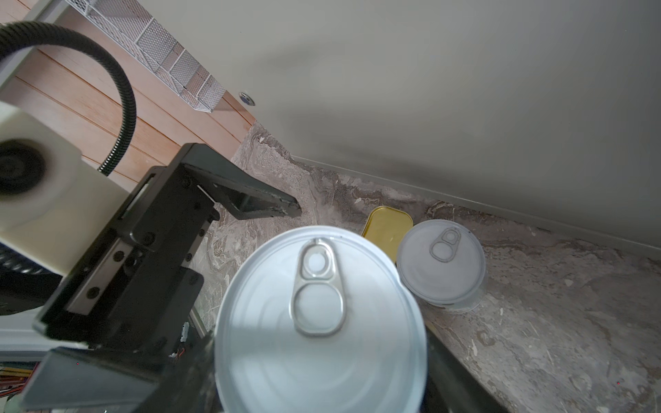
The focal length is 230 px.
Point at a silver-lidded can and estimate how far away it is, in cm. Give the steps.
Location: (322, 341)
Endpoints: (217, 319), (422, 319)
Apparent size = 422 - 217 = 205 px
True size ≈ 7.2 cm
Distance from the camera = focal length · true size / apparent size = 230 · 7.2 / 205 = 8.1 cm
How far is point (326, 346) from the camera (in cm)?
8.0
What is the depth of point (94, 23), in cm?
46.2
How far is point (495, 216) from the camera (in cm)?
25.8
